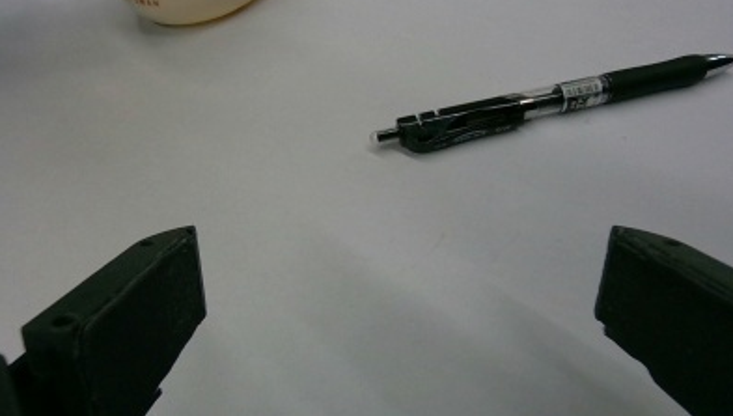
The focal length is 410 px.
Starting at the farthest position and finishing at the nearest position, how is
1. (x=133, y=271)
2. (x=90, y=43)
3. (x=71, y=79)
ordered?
(x=90, y=43), (x=71, y=79), (x=133, y=271)

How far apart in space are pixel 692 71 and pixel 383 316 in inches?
6.14

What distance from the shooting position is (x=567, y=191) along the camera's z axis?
0.477 ft

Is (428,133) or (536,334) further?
(428,133)

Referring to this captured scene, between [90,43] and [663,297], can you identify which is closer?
[663,297]

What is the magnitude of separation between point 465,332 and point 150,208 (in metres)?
0.133

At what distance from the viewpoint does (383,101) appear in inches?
7.32

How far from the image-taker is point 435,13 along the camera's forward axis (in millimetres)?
222

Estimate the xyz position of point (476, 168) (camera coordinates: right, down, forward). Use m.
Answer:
(0.042, -0.015, 0.157)

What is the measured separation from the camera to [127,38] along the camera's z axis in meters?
0.252

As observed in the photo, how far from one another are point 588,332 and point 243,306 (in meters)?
0.107

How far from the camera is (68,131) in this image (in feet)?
0.670

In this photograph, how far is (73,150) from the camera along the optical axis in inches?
7.66

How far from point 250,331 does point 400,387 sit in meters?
0.050

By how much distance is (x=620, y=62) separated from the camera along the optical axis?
0.181 metres

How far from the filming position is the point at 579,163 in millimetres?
152

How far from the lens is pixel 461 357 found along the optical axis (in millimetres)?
117

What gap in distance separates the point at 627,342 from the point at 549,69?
0.142 m

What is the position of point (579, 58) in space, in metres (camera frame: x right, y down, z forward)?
(0.097, -0.068, 0.186)

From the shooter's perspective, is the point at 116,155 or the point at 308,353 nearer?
the point at 308,353

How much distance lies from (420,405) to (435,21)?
0.621 ft

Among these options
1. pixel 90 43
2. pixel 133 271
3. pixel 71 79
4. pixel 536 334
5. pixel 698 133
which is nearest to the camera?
pixel 133 271

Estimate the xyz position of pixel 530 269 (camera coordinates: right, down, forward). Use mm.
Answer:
(52, 20, 130)
